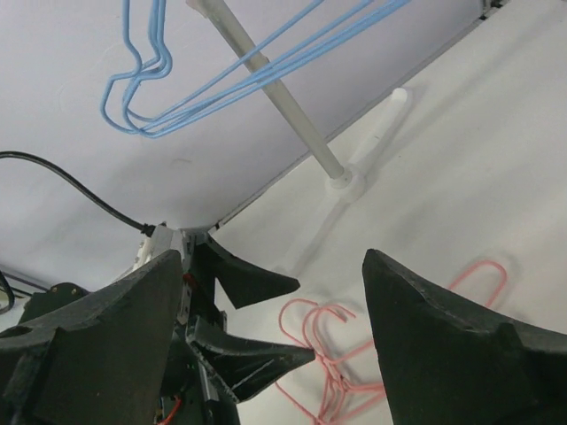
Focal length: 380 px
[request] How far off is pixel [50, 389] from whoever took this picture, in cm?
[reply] Around 6.1cm.
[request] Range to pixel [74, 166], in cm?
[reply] Around 64.8cm.
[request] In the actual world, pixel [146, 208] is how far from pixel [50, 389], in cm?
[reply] Around 72.6cm.
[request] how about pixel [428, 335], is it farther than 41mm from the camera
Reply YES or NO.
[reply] YES.
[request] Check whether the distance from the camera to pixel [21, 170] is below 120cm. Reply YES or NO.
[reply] YES.
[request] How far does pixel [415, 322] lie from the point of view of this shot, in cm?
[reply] Around 9.6cm.
